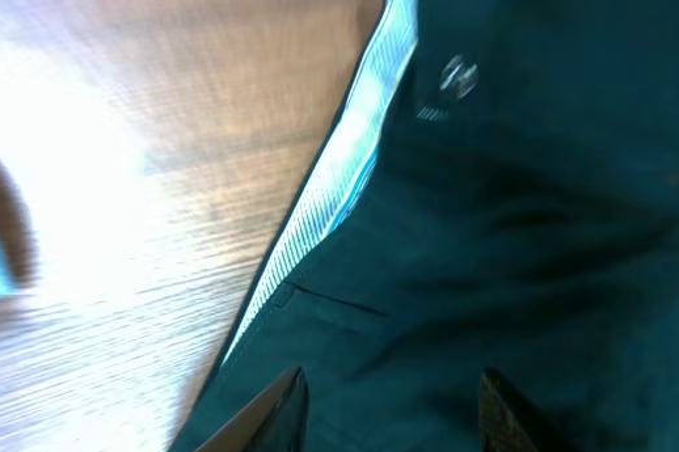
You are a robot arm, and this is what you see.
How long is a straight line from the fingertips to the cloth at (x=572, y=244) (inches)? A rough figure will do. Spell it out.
Six inches
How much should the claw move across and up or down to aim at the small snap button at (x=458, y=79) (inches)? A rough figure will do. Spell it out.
Right by one inch, up by two inches
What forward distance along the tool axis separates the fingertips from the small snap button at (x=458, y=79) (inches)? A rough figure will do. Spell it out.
Five inches
